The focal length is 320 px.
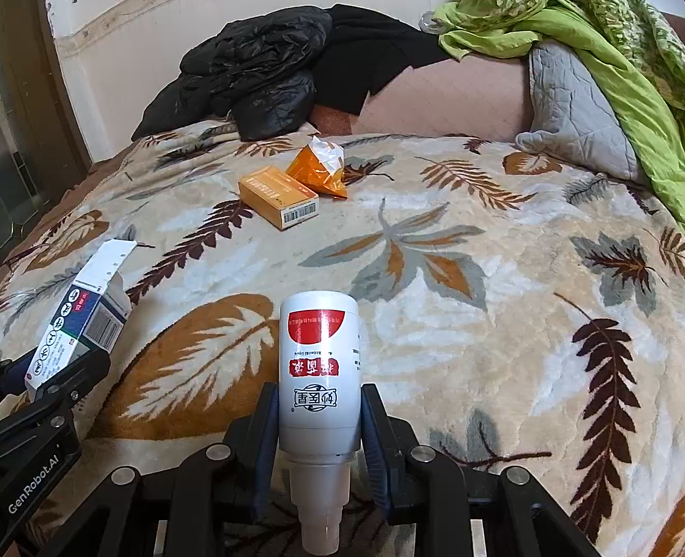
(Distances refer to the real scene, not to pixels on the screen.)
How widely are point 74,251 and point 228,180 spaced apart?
24.2cm

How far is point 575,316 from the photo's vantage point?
19.7 cm

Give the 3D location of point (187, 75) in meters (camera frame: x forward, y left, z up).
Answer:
(0.594, 0.356, 0.505)

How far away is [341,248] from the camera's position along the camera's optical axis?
278mm

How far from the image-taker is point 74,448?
0.08 metres

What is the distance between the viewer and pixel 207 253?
290mm

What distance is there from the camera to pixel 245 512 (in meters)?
0.06

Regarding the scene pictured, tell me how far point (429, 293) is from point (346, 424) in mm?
151

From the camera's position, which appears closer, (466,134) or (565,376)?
(565,376)

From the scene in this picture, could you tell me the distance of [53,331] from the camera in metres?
0.12

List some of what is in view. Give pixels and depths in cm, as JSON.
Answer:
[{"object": "white spray bottle", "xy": [319, 366], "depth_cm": 10.1}]

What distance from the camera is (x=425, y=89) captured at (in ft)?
1.83

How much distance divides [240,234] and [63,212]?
0.49 metres

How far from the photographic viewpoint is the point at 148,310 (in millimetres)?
229

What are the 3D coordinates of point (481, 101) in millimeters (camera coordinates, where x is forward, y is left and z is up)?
(551, -294, 373)

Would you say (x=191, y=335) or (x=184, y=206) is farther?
(x=184, y=206)

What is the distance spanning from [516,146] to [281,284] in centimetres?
53.1
